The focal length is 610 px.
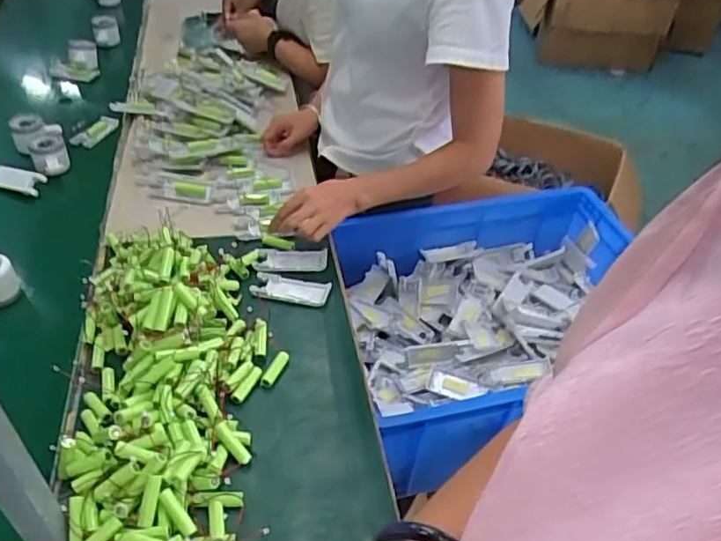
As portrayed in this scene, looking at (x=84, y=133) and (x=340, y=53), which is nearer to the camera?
(x=340, y=53)

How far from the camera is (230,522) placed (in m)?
0.564

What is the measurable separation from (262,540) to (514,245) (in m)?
0.731

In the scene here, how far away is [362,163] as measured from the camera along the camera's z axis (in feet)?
3.219

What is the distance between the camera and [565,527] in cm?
24.5

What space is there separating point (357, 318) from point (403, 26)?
435 mm

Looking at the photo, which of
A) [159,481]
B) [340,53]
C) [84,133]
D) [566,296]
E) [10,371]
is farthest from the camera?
[84,133]

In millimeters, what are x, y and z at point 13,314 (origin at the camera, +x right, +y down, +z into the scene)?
(-498, 62, 839)

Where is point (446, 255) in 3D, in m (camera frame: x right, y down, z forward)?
(0.144, -0.023, 1.067)

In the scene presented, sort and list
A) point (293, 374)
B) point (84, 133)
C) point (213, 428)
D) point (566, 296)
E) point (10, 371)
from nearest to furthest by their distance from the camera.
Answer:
point (213, 428)
point (293, 374)
point (10, 371)
point (566, 296)
point (84, 133)

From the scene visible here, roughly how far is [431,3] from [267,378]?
0.471 metres

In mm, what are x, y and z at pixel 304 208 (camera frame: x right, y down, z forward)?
(-76, -80, 816)

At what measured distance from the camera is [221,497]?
0.575 metres

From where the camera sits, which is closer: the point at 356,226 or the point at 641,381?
the point at 641,381

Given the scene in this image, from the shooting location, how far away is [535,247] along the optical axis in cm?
111.7

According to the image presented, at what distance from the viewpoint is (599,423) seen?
24.8 centimetres

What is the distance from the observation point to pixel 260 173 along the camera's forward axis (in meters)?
1.025

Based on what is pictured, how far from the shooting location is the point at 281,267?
858mm

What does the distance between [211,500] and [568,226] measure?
0.790m

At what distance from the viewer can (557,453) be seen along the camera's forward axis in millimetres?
255

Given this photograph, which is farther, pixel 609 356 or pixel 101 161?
pixel 101 161

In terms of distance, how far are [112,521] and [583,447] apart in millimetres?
459

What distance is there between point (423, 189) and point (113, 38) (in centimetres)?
107.9
